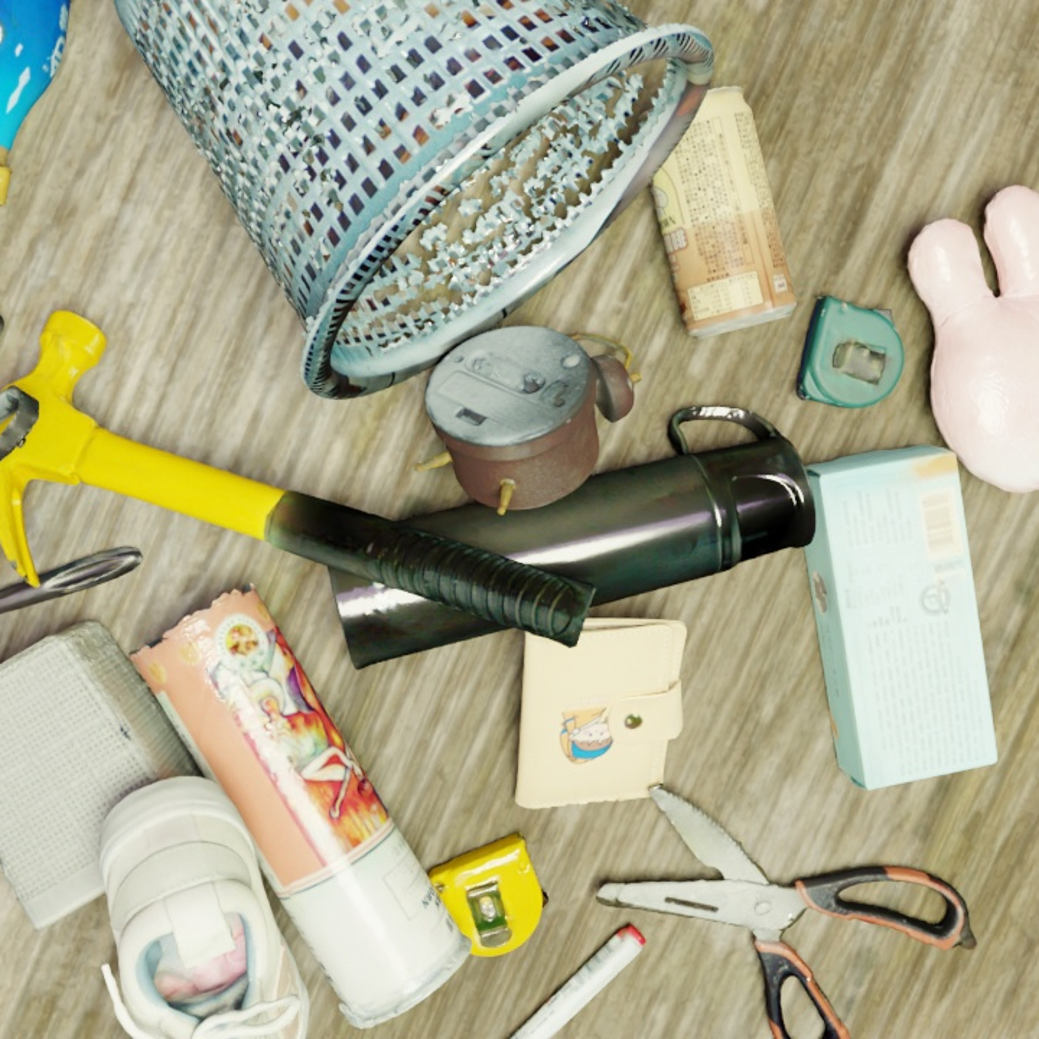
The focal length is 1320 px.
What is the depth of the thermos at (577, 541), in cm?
68.0
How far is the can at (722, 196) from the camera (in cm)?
67.4
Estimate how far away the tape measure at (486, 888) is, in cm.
70.2
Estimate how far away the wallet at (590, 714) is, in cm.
68.2
